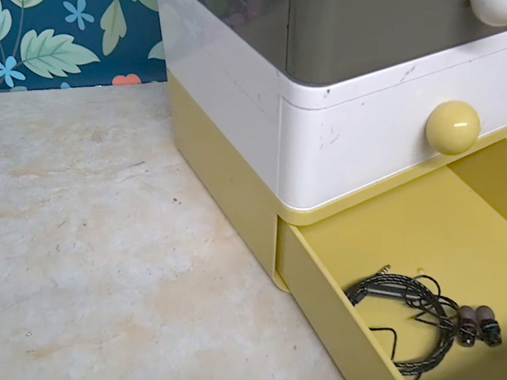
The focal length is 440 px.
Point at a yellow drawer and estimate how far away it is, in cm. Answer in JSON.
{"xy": [488, 224], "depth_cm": 35.1}
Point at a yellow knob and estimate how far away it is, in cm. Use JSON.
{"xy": [453, 128], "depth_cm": 24.6}
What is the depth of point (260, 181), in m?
0.274
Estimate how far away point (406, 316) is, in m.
0.298
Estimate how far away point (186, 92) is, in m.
0.336
